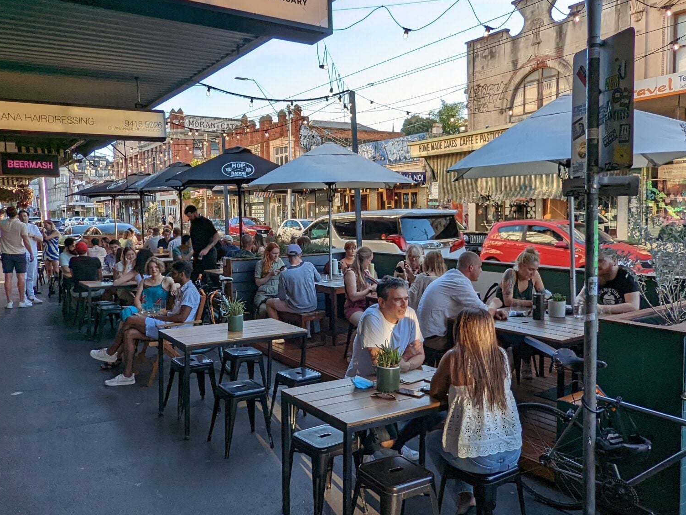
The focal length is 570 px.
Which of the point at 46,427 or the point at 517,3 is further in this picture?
the point at 517,3

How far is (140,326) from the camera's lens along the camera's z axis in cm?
604

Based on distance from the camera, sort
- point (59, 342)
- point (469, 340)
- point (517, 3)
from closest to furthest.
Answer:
point (469, 340) < point (59, 342) < point (517, 3)

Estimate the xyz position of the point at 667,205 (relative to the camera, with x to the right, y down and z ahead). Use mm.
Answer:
(2401, -387, 4249)

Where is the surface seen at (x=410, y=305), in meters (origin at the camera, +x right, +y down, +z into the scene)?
(0.65, 0.46, 5.46)

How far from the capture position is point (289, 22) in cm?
339

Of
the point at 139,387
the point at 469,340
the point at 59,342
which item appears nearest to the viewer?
the point at 469,340

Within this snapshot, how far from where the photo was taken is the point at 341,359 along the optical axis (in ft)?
21.2

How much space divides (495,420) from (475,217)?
67.5 feet

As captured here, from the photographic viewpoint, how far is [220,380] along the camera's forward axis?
5.03 metres

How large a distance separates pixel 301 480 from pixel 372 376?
881 mm

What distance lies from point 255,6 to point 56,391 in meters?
4.44

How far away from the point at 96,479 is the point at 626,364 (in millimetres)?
3466

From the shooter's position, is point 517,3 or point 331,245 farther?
point 517,3

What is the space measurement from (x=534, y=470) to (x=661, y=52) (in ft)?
54.6

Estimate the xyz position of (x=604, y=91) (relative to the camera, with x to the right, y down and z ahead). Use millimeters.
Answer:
(1250, -792, 2737)

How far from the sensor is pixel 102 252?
36.1 feet

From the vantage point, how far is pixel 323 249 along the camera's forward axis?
10.2 m

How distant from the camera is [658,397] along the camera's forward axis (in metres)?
3.11

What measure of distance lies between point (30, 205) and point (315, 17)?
117ft

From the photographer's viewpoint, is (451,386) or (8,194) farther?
(8,194)

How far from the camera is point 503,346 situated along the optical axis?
16.9 ft

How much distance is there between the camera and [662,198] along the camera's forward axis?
4303mm
